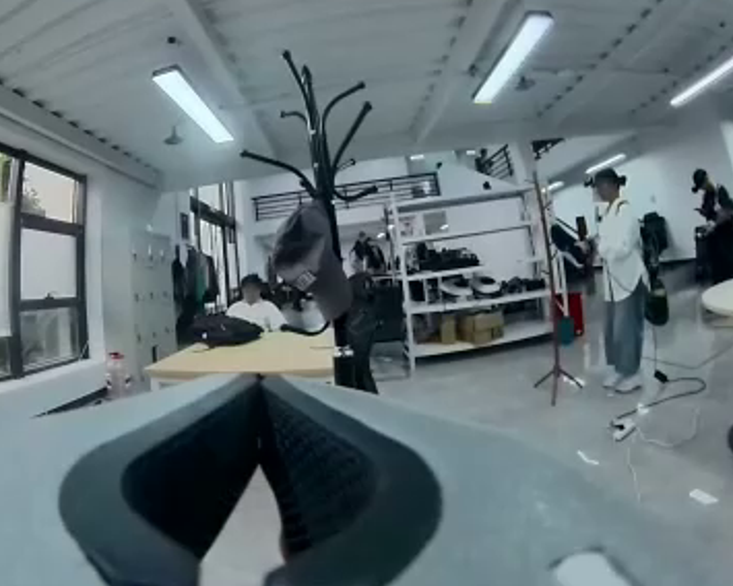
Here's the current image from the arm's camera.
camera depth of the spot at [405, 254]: 3.75m
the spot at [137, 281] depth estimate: 2.66m
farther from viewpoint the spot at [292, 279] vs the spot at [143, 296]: the spot at [143, 296]
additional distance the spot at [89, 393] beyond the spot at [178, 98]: 0.79m
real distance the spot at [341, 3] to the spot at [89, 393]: 4.11m
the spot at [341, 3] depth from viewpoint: 1.49m
